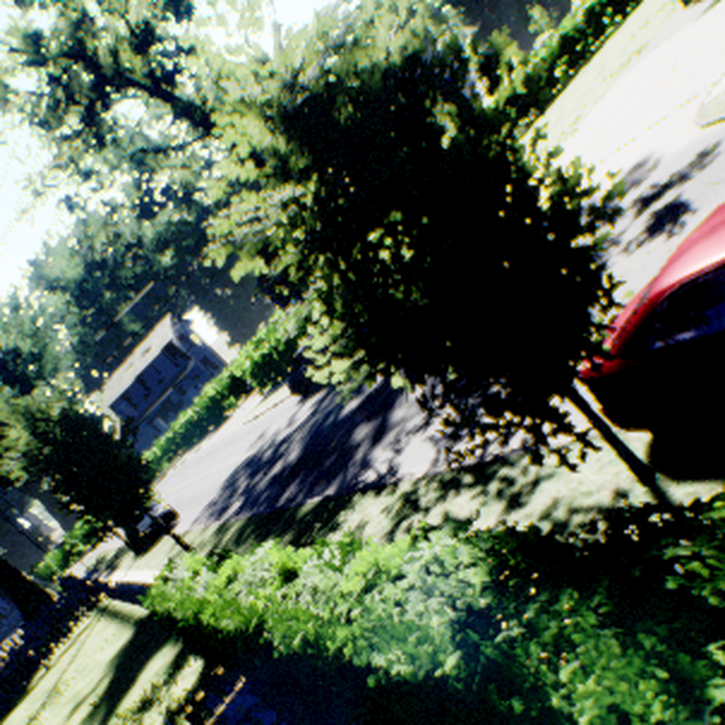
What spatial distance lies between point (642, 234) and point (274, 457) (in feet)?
49.7

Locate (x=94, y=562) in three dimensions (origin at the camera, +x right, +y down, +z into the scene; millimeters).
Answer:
(-18182, 13638, 49194)

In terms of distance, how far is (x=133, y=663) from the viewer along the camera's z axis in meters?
18.2

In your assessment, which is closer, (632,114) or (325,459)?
(325,459)

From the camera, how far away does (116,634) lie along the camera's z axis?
2316 centimetres

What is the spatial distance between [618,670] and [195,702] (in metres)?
10.9

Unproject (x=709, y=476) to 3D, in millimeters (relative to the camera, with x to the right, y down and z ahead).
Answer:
(3017, 1062, 6929)

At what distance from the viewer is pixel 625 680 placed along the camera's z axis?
10.9 feet

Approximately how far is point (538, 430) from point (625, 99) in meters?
23.9

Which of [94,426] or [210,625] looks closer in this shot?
[210,625]

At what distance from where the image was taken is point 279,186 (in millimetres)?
6735

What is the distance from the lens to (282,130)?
20.6 feet

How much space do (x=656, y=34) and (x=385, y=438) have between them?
25013 mm

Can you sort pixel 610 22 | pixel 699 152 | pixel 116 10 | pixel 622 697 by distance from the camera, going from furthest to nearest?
1. pixel 610 22
2. pixel 116 10
3. pixel 699 152
4. pixel 622 697

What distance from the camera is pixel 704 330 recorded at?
6748 mm

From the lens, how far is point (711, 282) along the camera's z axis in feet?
21.6

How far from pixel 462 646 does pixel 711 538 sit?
4.92ft

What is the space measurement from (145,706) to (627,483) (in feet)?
36.8

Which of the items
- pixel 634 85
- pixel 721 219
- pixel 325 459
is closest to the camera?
pixel 721 219

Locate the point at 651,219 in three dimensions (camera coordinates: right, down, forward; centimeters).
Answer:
(503, -230, 1485)

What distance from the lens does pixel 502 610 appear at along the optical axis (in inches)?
184

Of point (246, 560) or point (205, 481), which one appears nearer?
point (246, 560)

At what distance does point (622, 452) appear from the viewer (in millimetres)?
7425
